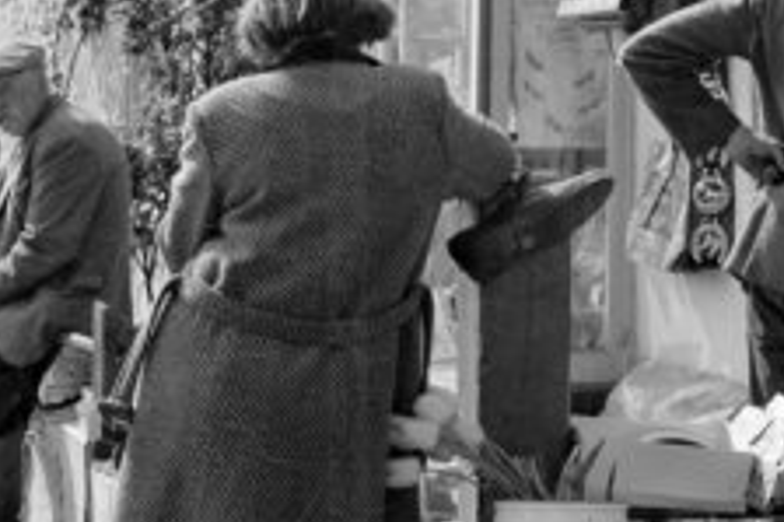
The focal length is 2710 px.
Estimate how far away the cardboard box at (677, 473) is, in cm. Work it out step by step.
Opposite edges: (572, 468), (759, 479)
Real span ~ 36.9 cm
Apparent span = sqrt((759 - 572)**2 + (479 - 468)**2) = 187 px
Depth = focal length * real span / apparent span = 2710 * 36.9 / 187 = 534.8 cm
